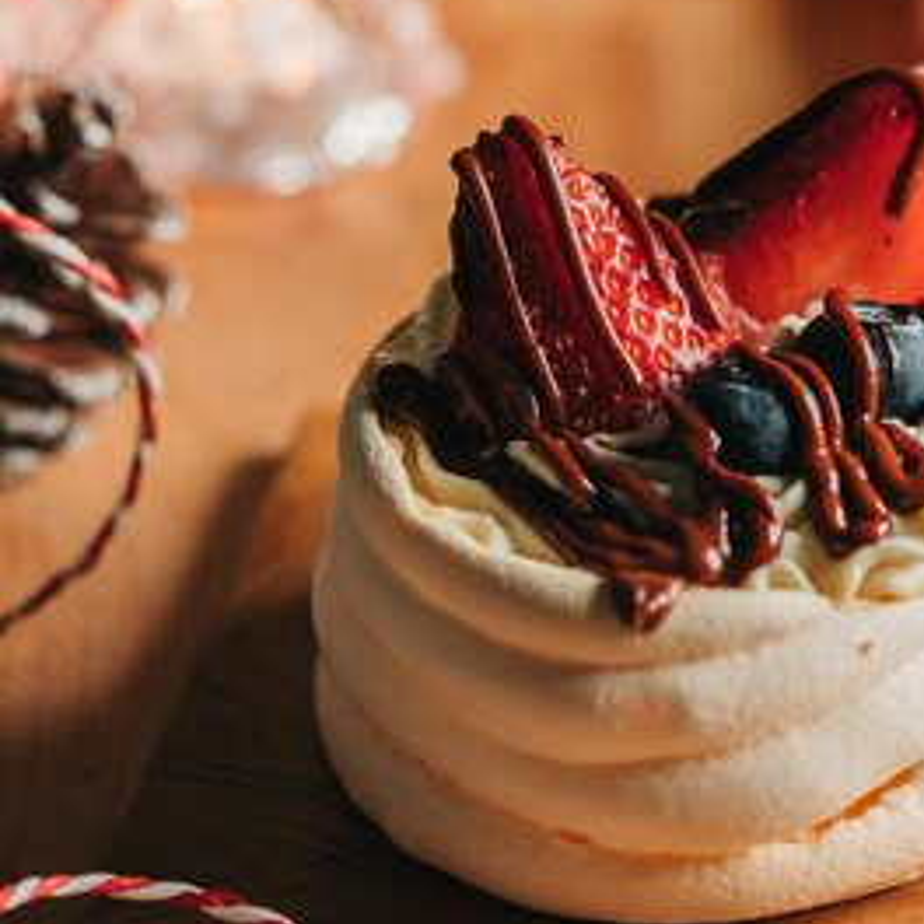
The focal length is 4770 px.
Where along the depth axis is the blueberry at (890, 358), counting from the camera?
I'd say 0.463 meters.

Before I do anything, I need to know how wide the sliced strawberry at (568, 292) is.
0.025 meters, roughly.

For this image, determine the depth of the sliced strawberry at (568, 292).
The depth is 0.458 meters.

